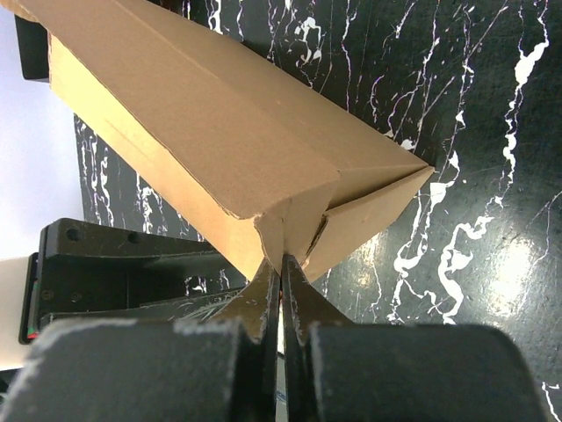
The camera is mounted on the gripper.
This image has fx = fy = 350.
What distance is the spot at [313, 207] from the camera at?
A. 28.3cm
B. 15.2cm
B. 15.2cm
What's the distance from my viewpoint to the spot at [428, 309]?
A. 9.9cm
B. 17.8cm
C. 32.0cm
C. 32.0cm
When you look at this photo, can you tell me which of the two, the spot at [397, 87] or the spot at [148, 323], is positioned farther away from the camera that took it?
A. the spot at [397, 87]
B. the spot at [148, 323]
A. the spot at [397, 87]
